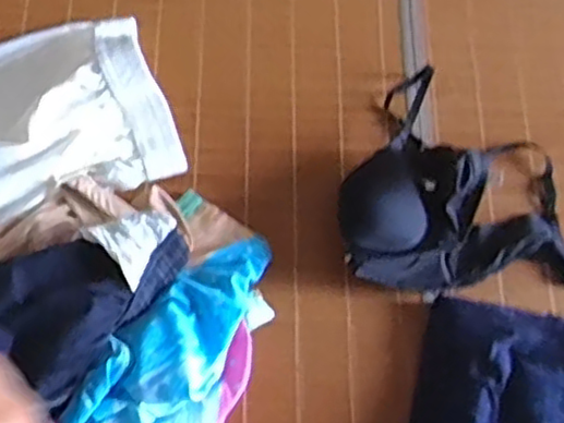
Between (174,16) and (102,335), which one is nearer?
(102,335)

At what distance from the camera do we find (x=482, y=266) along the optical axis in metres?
0.89

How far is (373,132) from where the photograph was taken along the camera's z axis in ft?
3.12

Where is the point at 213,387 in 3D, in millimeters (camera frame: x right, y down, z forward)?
(-72, 184, 762)

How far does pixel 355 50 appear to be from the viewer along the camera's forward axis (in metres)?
0.99

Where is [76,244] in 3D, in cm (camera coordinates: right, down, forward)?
(-21.5, 3.5, 75.4)

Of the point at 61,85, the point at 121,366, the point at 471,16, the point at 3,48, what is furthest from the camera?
the point at 471,16

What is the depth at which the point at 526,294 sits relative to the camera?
2.871ft

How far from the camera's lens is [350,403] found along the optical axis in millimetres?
814

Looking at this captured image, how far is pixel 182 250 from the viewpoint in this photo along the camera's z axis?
0.80 metres

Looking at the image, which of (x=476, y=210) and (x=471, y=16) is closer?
(x=476, y=210)

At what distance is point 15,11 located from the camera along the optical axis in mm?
979

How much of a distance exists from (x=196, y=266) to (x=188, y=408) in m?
0.16

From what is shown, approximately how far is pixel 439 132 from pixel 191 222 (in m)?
0.35

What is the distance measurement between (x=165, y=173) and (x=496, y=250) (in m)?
0.41

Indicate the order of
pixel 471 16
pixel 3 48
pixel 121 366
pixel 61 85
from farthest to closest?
pixel 471 16, pixel 3 48, pixel 61 85, pixel 121 366

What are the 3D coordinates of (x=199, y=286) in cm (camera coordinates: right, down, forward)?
(-9.1, 8.2, 80.0)

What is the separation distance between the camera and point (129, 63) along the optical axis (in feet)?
2.84

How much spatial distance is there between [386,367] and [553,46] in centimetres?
50.7

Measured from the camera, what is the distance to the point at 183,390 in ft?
2.37

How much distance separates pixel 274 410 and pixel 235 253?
0.598 feet

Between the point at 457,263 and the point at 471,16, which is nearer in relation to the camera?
the point at 457,263

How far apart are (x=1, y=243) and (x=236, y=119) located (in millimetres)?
324
